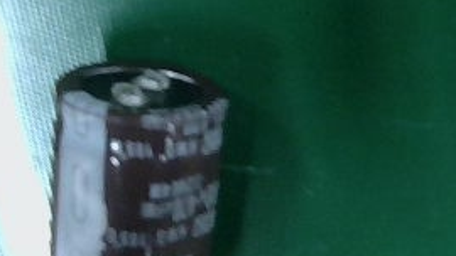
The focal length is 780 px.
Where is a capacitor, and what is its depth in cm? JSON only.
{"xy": [139, 128], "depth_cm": 12.6}
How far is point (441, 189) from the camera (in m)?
0.155
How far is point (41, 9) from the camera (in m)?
0.148
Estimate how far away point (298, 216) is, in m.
0.160
